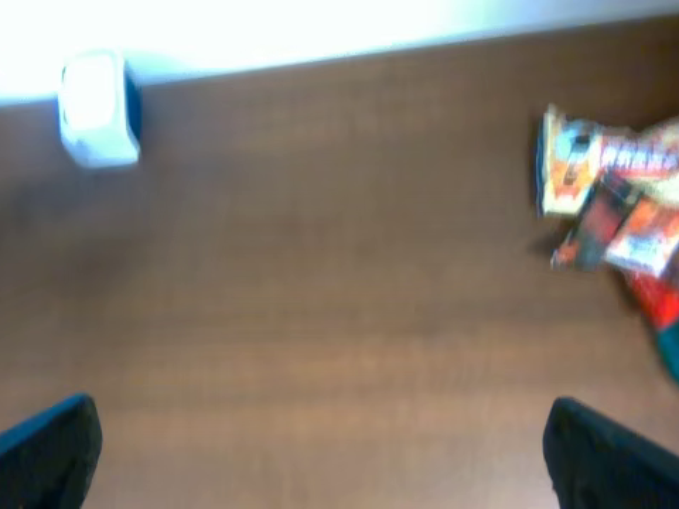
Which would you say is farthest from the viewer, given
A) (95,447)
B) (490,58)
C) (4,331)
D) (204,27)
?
(490,58)

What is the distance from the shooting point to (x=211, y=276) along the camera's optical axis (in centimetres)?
55.5

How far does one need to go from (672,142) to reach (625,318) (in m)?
0.22

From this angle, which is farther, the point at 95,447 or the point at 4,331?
the point at 4,331

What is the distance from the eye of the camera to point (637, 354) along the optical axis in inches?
19.30

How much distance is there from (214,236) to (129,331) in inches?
5.98

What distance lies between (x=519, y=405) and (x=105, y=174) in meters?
0.60

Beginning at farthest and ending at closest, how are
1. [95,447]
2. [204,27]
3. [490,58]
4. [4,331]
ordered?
1. [490,58]
2. [204,27]
3. [4,331]
4. [95,447]

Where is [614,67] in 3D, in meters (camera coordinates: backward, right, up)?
(-0.646, 0.381, 0.260)

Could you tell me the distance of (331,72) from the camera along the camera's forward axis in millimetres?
675

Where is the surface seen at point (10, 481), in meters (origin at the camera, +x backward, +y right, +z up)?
(-0.067, -0.050, -0.034)

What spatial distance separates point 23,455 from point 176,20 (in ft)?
2.14

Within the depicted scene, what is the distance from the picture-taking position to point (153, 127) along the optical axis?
0.66 metres

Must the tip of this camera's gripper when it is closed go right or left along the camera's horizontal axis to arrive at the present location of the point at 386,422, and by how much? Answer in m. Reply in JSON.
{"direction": "right", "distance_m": 0.053}

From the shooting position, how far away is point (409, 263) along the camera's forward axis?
1.792 feet

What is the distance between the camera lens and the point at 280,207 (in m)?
0.59

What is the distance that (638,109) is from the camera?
2.016 feet

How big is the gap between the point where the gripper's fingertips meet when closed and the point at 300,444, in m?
0.41

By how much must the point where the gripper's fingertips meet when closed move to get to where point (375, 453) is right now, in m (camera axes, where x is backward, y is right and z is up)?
(-0.372, 0.040, -0.167)

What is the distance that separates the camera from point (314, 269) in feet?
1.81

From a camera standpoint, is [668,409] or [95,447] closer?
[95,447]

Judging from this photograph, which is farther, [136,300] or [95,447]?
[136,300]

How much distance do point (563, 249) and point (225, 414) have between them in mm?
413

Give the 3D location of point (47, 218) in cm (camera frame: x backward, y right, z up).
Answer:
(-60.5, -39.9, 4.9)

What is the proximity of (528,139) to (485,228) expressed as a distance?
0.480 feet

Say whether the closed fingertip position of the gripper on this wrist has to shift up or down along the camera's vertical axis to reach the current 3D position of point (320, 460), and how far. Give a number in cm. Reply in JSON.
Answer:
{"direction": "down", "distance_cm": 17.5}

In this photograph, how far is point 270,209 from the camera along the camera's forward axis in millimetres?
587
